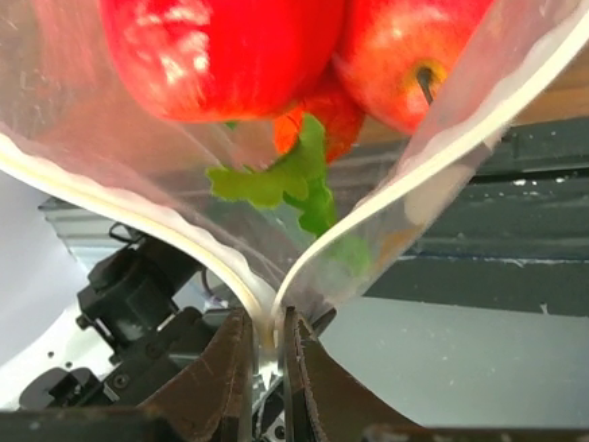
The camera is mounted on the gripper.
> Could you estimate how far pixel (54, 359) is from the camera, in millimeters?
433
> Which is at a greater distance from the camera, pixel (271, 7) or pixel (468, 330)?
pixel (468, 330)
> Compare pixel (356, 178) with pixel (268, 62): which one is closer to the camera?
pixel (268, 62)
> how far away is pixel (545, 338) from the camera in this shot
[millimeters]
402
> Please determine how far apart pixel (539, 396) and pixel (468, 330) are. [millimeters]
83
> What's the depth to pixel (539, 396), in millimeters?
440
